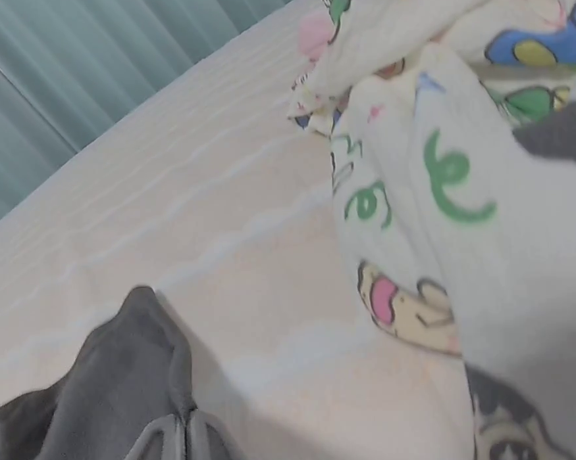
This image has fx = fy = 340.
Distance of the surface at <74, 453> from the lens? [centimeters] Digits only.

9.4

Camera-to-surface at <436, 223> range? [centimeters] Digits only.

7.5

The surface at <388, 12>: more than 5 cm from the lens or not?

yes

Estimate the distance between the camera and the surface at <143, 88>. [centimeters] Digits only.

117.9

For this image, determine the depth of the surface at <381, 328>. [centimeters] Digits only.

10.5

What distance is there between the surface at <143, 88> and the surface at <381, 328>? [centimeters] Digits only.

134.3

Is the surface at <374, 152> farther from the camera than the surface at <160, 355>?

no

